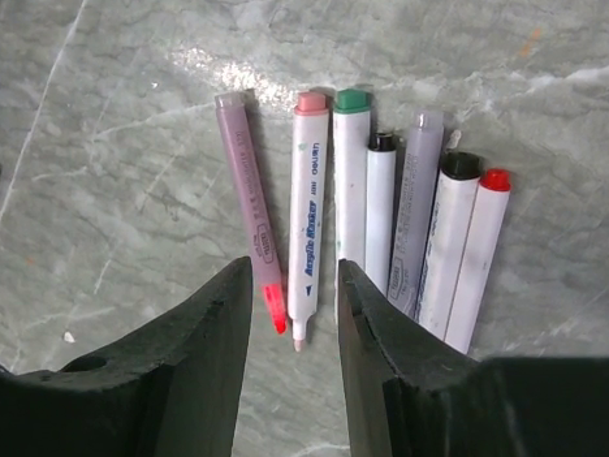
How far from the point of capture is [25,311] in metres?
0.33

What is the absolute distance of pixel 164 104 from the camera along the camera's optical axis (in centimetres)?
22.1

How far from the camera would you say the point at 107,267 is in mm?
278

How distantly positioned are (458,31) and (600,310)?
10.4 centimetres

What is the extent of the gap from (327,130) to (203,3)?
0.07 metres

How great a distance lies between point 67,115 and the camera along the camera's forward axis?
9.85 inches

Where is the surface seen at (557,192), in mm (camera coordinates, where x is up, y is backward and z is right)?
(12, -162, 81)

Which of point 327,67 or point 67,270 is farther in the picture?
point 67,270

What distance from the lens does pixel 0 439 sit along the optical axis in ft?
0.13

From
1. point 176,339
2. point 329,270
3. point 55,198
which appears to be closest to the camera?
point 176,339

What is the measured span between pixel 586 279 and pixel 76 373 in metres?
0.16

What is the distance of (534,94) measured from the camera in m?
0.15

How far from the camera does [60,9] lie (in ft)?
0.75

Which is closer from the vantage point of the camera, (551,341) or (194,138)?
(551,341)

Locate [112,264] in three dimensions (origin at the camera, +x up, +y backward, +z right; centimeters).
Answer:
(-1.9, -27.5, -10.3)

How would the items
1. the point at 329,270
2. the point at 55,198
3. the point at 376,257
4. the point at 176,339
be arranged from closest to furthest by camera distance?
the point at 176,339 < the point at 376,257 < the point at 329,270 < the point at 55,198

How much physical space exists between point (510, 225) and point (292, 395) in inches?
5.30

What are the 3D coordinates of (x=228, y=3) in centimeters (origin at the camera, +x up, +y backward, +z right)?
(8.5, -19.0, -2.9)

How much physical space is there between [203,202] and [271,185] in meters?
0.04

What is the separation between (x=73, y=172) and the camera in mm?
263

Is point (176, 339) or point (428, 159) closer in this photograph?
point (176, 339)

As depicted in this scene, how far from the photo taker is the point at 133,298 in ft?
0.91
